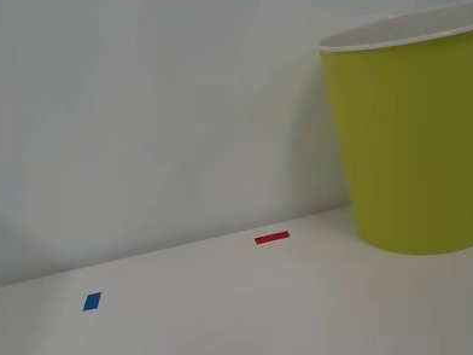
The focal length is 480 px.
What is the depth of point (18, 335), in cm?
57.1
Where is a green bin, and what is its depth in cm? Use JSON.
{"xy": [425, 144], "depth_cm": 45.4}
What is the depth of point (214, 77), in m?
0.586
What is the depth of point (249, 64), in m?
0.581
